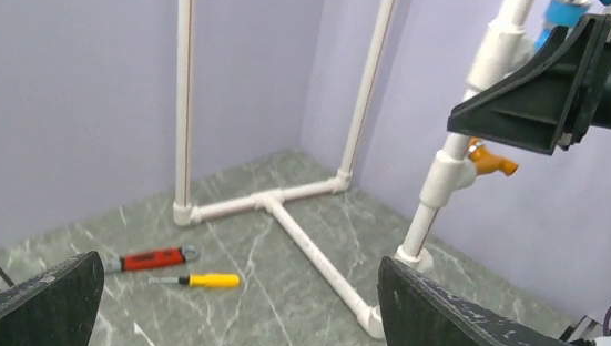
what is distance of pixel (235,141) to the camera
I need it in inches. 42.1 inches
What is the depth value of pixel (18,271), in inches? 28.4 inches
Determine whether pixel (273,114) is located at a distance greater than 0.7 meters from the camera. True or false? True
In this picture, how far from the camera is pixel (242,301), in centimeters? 75.4 centimeters
